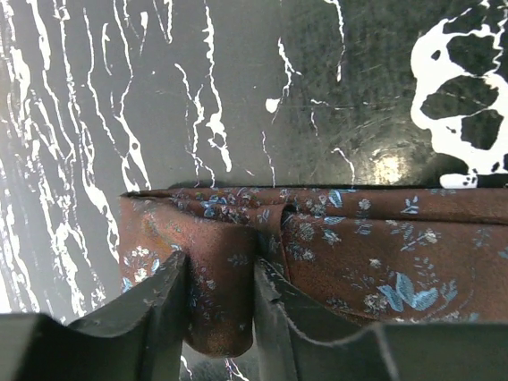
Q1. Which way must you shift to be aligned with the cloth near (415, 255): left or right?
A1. Right

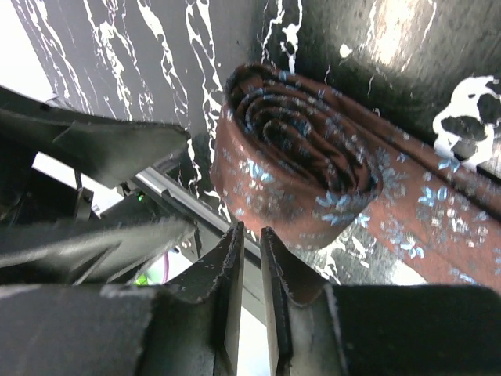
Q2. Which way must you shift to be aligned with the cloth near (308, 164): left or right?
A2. Right

